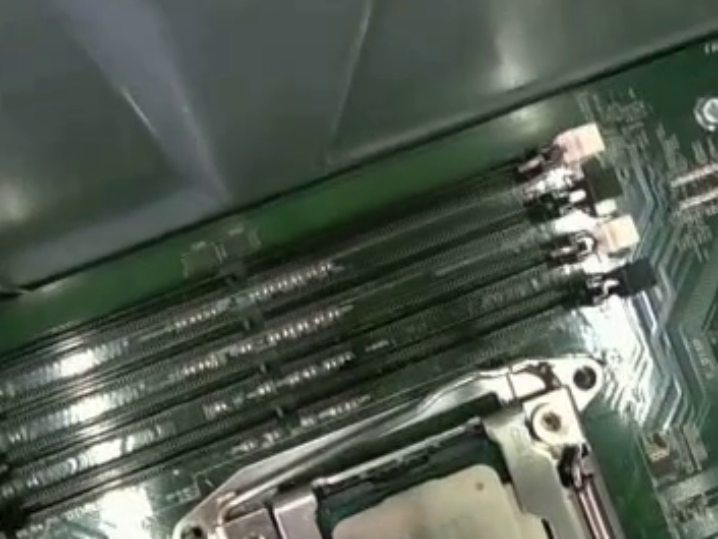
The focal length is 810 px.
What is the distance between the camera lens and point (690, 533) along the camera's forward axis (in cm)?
18.5

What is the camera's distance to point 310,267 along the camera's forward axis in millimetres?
178

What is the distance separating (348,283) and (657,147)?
8.0 cm

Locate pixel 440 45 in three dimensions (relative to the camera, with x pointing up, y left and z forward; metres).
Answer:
(0.031, -0.011, 0.114)

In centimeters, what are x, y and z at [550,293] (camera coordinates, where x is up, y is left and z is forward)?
(-0.6, -4.3, 18.2)

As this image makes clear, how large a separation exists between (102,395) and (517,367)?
0.298 ft

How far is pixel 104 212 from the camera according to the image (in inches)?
6.03

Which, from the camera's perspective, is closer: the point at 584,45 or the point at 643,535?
the point at 584,45

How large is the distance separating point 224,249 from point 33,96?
9.6 centimetres

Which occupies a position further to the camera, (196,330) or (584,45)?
(196,330)

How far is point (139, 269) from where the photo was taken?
176 mm

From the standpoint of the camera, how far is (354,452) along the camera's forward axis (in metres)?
0.18

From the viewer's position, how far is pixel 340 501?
0.17 metres

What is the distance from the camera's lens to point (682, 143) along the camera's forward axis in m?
0.19

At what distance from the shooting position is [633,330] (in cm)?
18.6

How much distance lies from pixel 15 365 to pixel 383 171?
0.294 ft

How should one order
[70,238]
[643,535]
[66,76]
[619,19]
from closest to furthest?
[66,76] → [619,19] → [70,238] → [643,535]

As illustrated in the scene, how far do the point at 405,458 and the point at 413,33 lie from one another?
101 mm

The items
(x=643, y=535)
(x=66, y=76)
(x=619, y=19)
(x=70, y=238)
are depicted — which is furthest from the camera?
(x=643, y=535)

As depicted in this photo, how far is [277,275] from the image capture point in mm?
178

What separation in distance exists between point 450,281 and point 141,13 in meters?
0.12

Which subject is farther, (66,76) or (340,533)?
(340,533)

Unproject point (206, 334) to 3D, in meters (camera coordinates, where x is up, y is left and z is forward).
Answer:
(-0.014, 0.033, 0.176)
